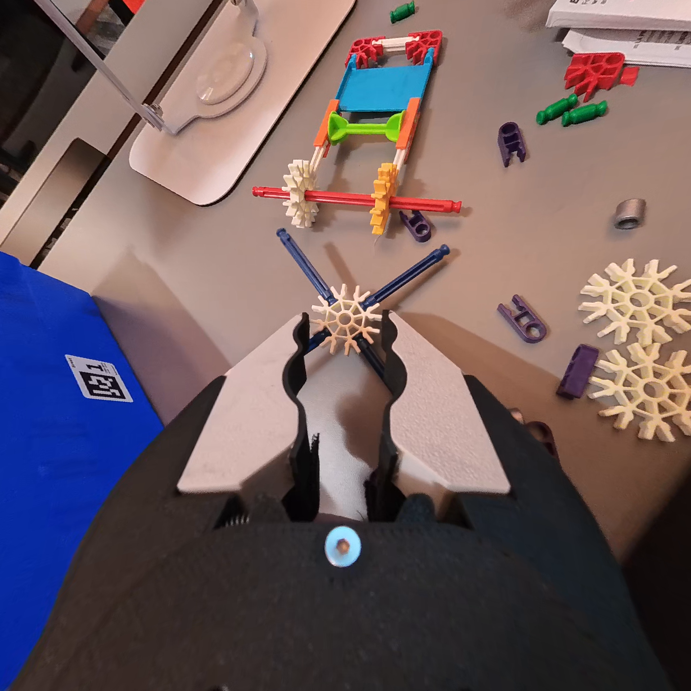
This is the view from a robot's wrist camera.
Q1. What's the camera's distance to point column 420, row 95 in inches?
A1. 7.1 inches

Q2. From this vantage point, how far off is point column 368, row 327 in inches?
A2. 5.8 inches

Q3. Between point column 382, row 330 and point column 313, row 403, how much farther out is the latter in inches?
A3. 1.5 inches

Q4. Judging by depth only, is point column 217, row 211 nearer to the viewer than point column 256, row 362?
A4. no

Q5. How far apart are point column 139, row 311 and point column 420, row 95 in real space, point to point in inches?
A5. 10.2 inches

